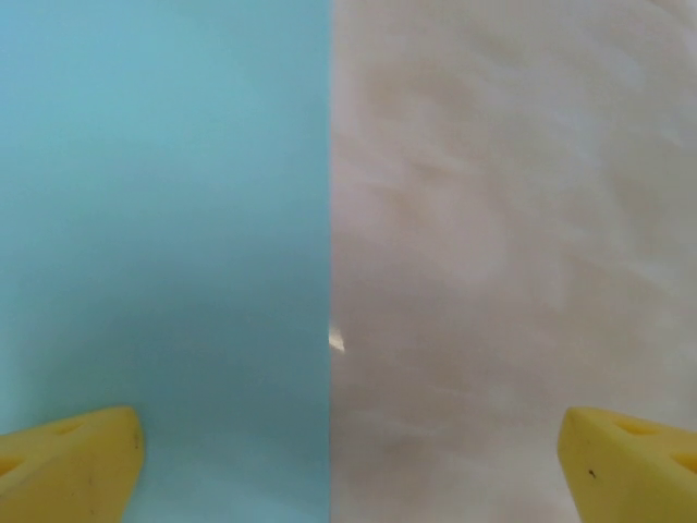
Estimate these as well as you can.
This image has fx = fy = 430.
From the camera's viewpoint, the farther of the spot at pixel (x=562, y=353) and the spot at pixel (x=246, y=232) is the spot at pixel (x=562, y=353).
Comparing the spot at pixel (x=199, y=355) and the spot at pixel (x=695, y=211), the smaller distance from the camera belongs to the spot at pixel (x=199, y=355).
Between the spot at pixel (x=635, y=381) and the spot at pixel (x=173, y=75), the one more in the foreground is the spot at pixel (x=173, y=75).
The distance between the lens and the spot at pixel (x=358, y=296) is 10.5 cm.
